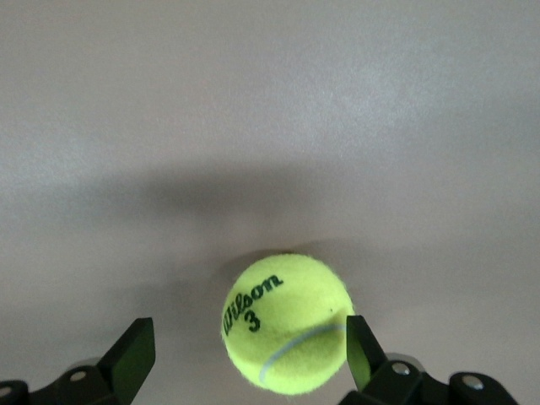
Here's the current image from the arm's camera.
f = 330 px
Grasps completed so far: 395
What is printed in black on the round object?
It has the word "Wilson" and the number 3 printed on it.
What is the true 3D distance from the ball located at (287,323) to pixel (425,142) (centimeters)? No need to be exact.
13
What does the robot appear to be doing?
It seems to be picking up or putting down a tennis ball with its open gripper.
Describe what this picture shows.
A yellow-green tennis ball sits on a plain grey surface near the two black fingers of a gripper.
How far would I have to move to get from pixel (446,85) to pixel (510,300) in a straight line (centimeters)? No need to be exact.
14
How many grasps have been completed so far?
So far, 395 grasps have been completed.
